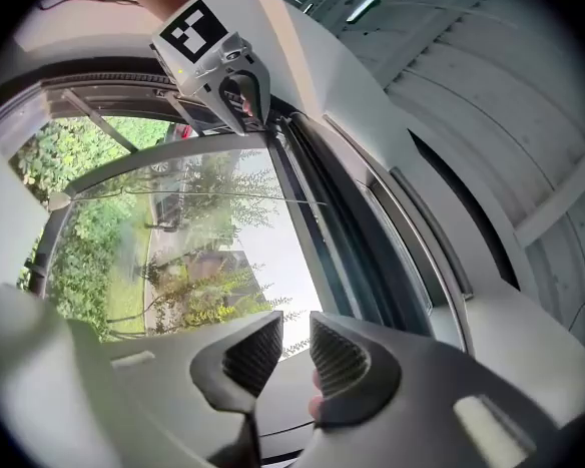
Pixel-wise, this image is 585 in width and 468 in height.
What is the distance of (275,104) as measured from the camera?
0.356 metres

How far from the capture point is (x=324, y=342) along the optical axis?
0.273ft

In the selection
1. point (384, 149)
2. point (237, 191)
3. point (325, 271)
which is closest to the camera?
point (325, 271)

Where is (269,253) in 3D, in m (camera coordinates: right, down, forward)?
(-0.040, 0.034, 0.265)

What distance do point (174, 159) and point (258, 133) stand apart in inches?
10.11

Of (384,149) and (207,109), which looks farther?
(384,149)

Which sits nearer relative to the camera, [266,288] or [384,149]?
[266,288]

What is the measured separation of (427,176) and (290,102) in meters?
0.749

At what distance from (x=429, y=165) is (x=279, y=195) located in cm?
83.5

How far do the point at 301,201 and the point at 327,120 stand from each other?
1.095 feet

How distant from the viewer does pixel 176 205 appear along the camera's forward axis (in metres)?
0.270

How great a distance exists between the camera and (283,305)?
223 millimetres

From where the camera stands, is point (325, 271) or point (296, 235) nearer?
point (325, 271)

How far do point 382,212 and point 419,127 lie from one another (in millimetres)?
674

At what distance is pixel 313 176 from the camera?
0.270 meters

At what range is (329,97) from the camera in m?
0.369

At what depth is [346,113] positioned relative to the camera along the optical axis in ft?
1.393

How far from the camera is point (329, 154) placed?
280mm

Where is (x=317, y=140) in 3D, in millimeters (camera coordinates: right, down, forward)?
(54, -209, 309)

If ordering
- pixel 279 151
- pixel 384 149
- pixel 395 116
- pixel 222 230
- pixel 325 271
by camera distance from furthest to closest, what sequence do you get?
pixel 384 149 > pixel 395 116 > pixel 279 151 > pixel 222 230 > pixel 325 271

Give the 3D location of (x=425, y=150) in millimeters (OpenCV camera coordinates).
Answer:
(844, -539, 716)

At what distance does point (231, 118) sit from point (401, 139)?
2.531ft

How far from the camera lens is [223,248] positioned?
0.248 meters
